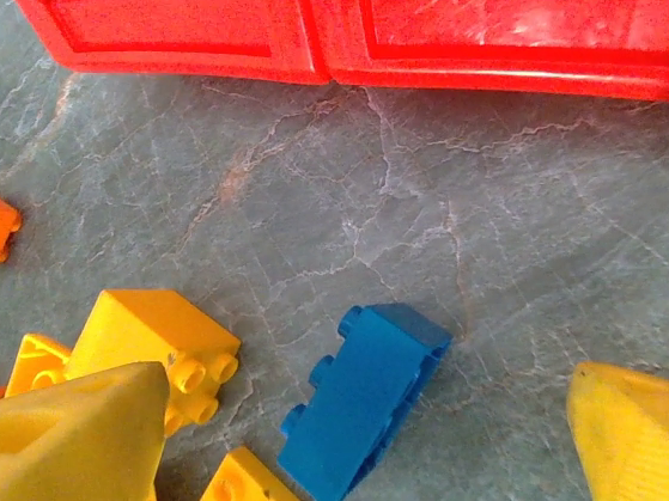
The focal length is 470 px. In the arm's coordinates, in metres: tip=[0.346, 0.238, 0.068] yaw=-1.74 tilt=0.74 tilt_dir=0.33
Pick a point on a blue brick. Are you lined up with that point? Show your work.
Blue brick: pixel (359, 415)
Spot straight below the gripper: (404, 371)
Gap right in the image ≈ -0.011 m
Gap up in the image ≈ -0.011 m
Image right, in the arm's axes = (cos(yaw), sin(yaw)) = (cos(-1.74), sin(-1.74)) = (-0.168, -0.986)
Image up, in the arm's axes = (-sin(yaw), cos(yaw)) = (0.986, -0.168)
Move = gap right × image right + gap up × image up = -0.011 × (-0.168, -0.986) + (-0.011) × (0.986, -0.168) = (-0.009, 0.013) m
Goal = tip + move = (0.346, 0.238) + (-0.009, 0.013) = (0.337, 0.251) m
Length of the move = √((-0.009)² + 0.013²) = 0.016 m
Lined up (within 0.02 m)? 0.016 < 0.02, so yes
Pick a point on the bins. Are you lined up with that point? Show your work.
Bins: pixel (518, 23)
Spot straight below the gripper: (404, 371)
Gap right in the image ≈ 0.032 m
Gap up in the image ≈ 0.079 m
Image right, in the arm's axes = (cos(yaw), sin(yaw)) = (cos(-1.74), sin(-1.74)) = (-0.168, -0.986)
Image up, in the arm's axes = (-sin(yaw), cos(yaw)) = (0.986, -0.168)
Move = gap right × image right + gap up × image up = 0.032 × (-0.168, -0.986) + 0.079 × (0.986, -0.168) = (0.073, -0.045) m
Goal = tip + move = (0.346, 0.238) + (0.073, -0.045) = (0.419, 0.193) m
Length of the move = √(0.073² + (-0.045)²) = 0.086 m
Lined up (within 0.02 m)? 0.086 ≥ 0.02, so no
